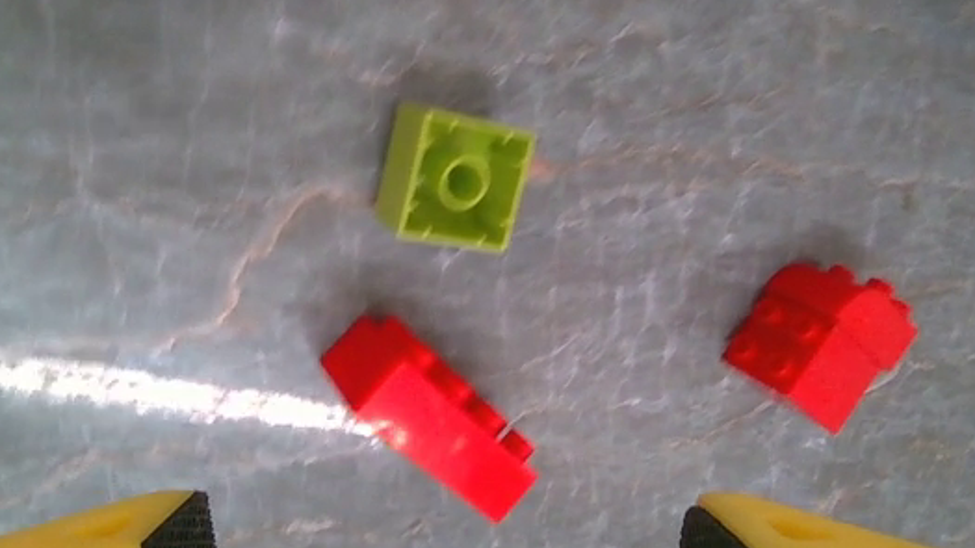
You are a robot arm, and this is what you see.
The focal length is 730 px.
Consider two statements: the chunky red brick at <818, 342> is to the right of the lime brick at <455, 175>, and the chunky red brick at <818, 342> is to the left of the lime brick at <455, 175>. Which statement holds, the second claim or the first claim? The first claim
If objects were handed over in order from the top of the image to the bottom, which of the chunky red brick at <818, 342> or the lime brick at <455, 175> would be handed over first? The lime brick
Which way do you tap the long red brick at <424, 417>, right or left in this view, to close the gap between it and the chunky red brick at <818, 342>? Right
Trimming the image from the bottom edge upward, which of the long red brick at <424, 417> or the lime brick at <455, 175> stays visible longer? The lime brick
